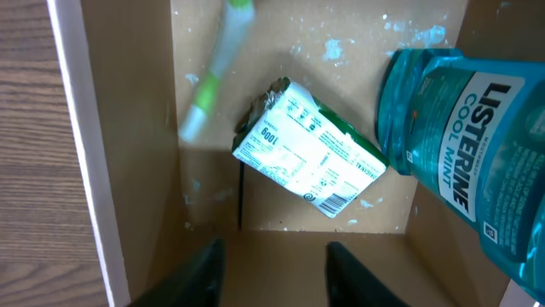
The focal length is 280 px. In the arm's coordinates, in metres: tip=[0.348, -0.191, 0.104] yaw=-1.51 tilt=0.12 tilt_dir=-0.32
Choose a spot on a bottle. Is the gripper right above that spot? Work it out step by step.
Bottle: at (461, 124)
Spot straight below the gripper: (266, 164)
Error right in the picture ≈ 0.078 m
Error up in the picture ≈ 0.038 m
Picture right, in the arm's axes = (cos(yaw), sin(yaw)) = (cos(-1.51), sin(-1.51)) = (0.061, -0.998)
Picture up, in the arm's axes = (-sin(yaw), cos(yaw)) = (0.998, 0.061)
Move = error right × picture right + error up × picture up = 0.078 × (0.061, -0.998) + 0.038 × (0.998, 0.061) = (0.043, -0.076) m
Goal = tip + move = (0.348, -0.191) + (0.043, -0.076) = (0.391, -0.267) m
Length of the move = √(0.043² + (-0.076)²) = 0.087 m
Lined up (within 0.02 m)? 0.087 ≥ 0.02, so no
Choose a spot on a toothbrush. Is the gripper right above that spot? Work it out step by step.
Toothbrush: at (239, 12)
Spot straight below the gripper: (266, 164)
Error right in the picture ≈ -0.017 m
Error up in the picture ≈ 0.088 m
Picture right, in the arm's axes = (cos(yaw), sin(yaw)) = (cos(-1.51), sin(-1.51)) = (0.061, -0.998)
Picture up, in the arm's axes = (-sin(yaw), cos(yaw)) = (0.998, 0.061)
Move = error right × picture right + error up × picture up = -0.017 × (0.061, -0.998) + 0.088 × (0.998, 0.061) = (0.087, 0.022) m
Goal = tip + move = (0.348, -0.191) + (0.087, 0.022) = (0.435, -0.169) m
Length of the move = √(0.087² + 0.022²) = 0.090 m
Lined up (within 0.02 m)? 0.090 ≥ 0.02, so no
